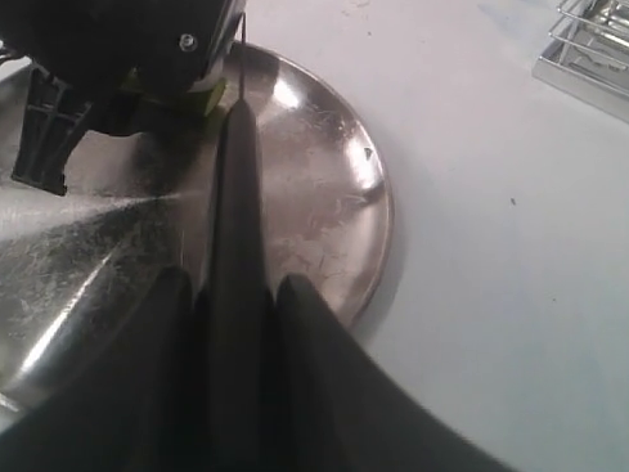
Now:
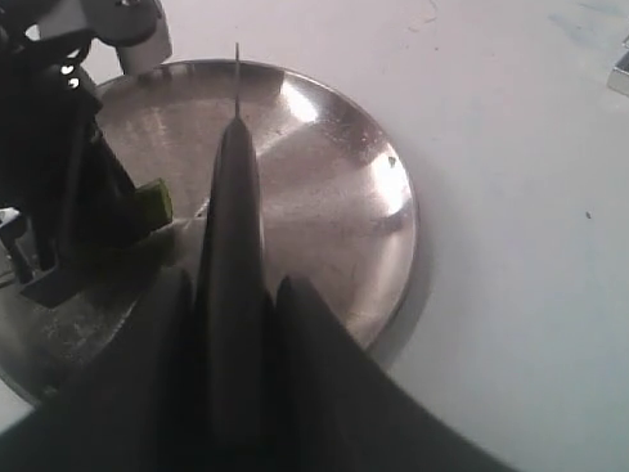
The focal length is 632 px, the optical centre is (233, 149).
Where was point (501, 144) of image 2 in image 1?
[431, 129]
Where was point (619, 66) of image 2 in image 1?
[544, 55]
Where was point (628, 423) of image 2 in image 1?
[553, 407]
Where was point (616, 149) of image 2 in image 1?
[541, 136]
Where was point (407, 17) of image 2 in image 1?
[341, 0]
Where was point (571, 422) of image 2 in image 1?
[498, 407]
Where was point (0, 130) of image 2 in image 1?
moved
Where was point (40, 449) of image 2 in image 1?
on the gripper
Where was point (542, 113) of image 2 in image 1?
[471, 100]
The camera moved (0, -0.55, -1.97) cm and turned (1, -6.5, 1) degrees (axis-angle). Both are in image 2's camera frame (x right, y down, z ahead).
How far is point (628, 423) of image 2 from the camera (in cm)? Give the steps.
Match in image 1: (553, 407)
Lens distortion: small
Without the rotation = (553, 407) rotated by (-1, 6.5, -1) degrees = (657, 432)
Parallax in x = 657 - 628 = 29 px
Pixels from centre = 657 - 233 = 424 px
Depth = (focal length * move right - pixels from centre * move ahead) / parallax = (632 * 0 - 424 * (-1.97)) / 29 = (0 - (-835.28)) / 29 = 835.28 / 29 = 28.8 cm
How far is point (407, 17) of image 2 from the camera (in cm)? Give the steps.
Match in image 1: (341, 0)
Lens distortion: small
Without the rotation = (341, 0) rotated by (-1, 6.5, -1) degrees = (413, 5)
Parallax in y = 5 - 17 = -12 px
Pixels from centre = 5 - 149 = -144 px
Depth = (focal length * move down - pixels from centre * move ahead) / parallax = (632 * (-0.55) - (-144) * (-1.97)) / (-12) = (-347.6 - 283.68) / (-12) = -631.28 / (-12) = 52.6 cm
